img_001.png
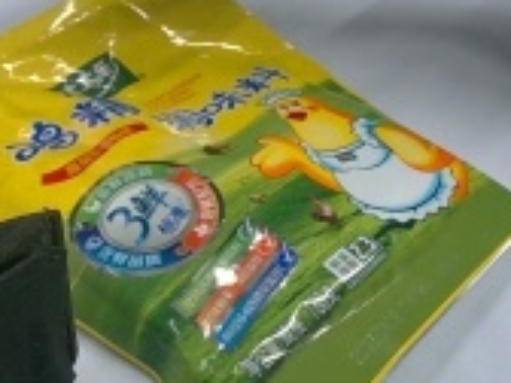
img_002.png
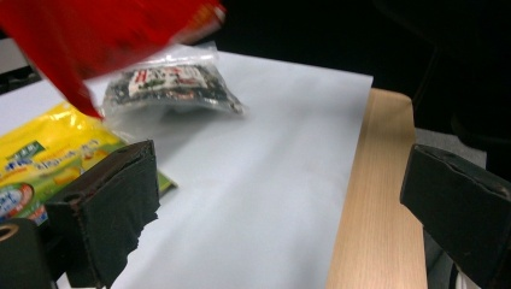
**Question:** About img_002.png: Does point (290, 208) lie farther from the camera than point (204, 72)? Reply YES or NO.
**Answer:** NO

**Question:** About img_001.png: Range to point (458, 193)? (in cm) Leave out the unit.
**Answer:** 20.0

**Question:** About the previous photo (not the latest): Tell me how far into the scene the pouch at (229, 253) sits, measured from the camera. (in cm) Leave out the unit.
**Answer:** 17.9

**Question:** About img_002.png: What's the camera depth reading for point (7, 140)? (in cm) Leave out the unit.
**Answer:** 28.1

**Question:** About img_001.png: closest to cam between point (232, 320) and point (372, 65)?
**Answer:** point (232, 320)

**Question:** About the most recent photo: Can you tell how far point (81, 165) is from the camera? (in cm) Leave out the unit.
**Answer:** 23.9

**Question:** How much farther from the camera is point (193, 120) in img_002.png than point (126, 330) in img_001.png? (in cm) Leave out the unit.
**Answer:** 16.8

